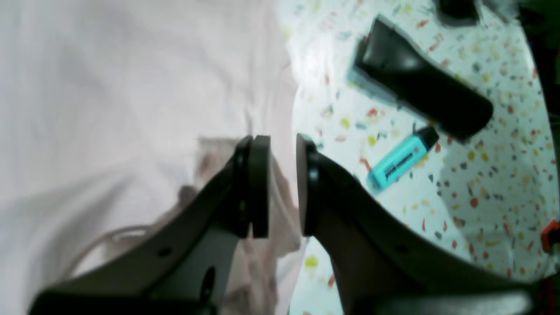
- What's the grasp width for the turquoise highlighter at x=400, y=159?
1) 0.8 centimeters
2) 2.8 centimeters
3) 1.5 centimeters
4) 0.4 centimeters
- 2)
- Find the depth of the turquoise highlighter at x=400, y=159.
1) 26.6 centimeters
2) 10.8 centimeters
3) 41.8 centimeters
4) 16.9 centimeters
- 1)
